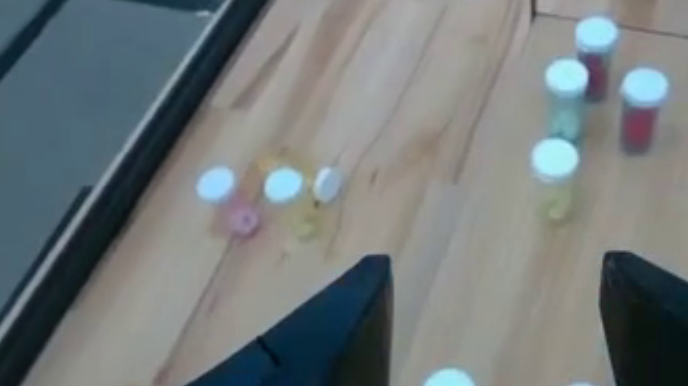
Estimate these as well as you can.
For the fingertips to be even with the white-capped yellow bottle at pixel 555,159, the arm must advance 0.274 metres.
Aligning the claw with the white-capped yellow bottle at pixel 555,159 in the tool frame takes 0.059 metres right and 0.074 metres down.
